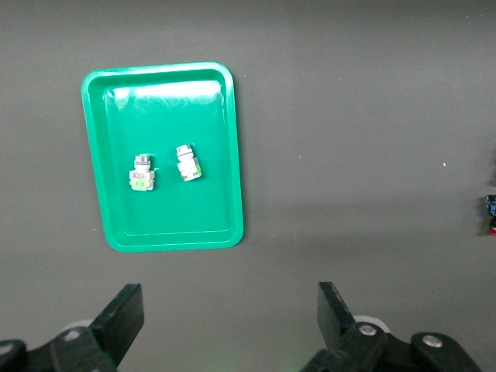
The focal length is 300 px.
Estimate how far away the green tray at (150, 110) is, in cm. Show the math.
Physical span ≈ 33.1 cm
Edge pixels: (156, 66), (168, 249)
Apparent span = √((168 − 156)² + (249 − 66)²) = 183 px
Distance from the camera = focal length × physical span ÷ apparent span = 300 × 33.1 ÷ 183 = 54.3 cm
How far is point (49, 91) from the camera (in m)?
0.544
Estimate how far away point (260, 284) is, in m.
0.613
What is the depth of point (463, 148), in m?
0.547
